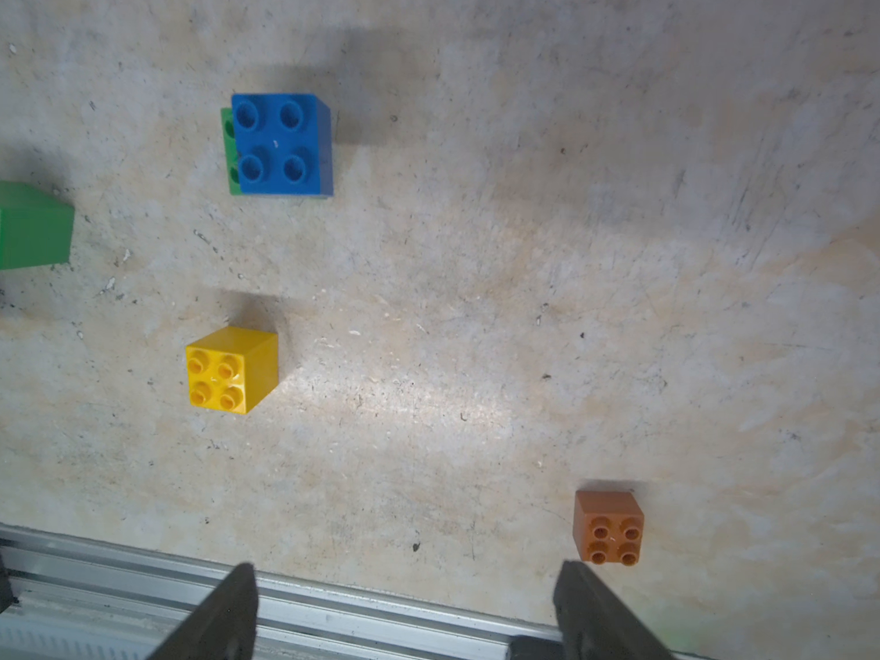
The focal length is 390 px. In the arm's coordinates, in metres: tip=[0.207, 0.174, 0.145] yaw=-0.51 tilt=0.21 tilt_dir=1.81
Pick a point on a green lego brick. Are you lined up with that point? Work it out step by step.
Green lego brick: at (3, 222)
Going straight down, the gripper lands at: (450, 364)
Error right in the image ≈ -0.221 m
Error up in the image ≈ 0.072 m
Image right, in the arm's axes = (cos(yaw), sin(yaw)) = (cos(-0.51), sin(-0.51)) = (0.873, -0.488)
Image up, in the arm's axes = (-sin(yaw), cos(yaw)) = (0.488, 0.873)
Move = error right · image right + error up · image up = -0.221 · (0.873, -0.488) + 0.072 · (0.488, 0.873) = (-0.158, 0.171) m
Goal = tip + move = (0.207, 0.174) + (-0.158, 0.171) = (0.049, 0.345) m
Distance to move = √((-0.158)² + 0.171²) = 0.233 m
Lined up (within 0.02 m)? 0.233 ≥ 0.02, so no
